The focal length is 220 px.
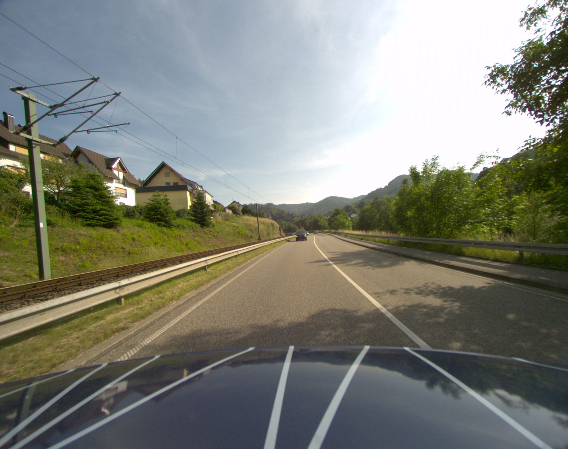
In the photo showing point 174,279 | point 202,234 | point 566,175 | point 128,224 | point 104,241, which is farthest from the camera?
point 202,234

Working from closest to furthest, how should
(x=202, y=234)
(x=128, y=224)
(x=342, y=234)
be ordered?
(x=128, y=224)
(x=202, y=234)
(x=342, y=234)

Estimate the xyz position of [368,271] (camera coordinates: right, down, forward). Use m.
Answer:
(3.47, 1.93, 8.91)

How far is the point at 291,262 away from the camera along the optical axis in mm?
12136

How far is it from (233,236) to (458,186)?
32.1 m

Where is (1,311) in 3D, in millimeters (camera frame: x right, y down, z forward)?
(-6186, 1928, 5062)

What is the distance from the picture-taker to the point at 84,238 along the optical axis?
51.2 ft

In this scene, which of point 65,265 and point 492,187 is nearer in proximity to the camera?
point 65,265

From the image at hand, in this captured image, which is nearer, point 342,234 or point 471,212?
point 471,212

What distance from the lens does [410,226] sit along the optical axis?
16.4m

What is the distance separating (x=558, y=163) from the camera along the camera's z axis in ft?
20.7

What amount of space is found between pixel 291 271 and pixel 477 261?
769 cm

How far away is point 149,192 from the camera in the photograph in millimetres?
52467

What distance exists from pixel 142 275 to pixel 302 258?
8.26m

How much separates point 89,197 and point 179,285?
1646cm

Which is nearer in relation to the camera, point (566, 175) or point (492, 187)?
point (566, 175)

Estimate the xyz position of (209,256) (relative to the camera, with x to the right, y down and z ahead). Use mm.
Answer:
(-4918, 2118, 14889)

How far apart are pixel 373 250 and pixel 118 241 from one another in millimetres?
19813

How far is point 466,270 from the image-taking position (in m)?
7.62

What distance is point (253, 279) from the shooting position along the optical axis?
8161 mm

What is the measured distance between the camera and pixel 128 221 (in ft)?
73.5

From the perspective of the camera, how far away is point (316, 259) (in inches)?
509

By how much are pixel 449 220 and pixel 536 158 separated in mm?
5449
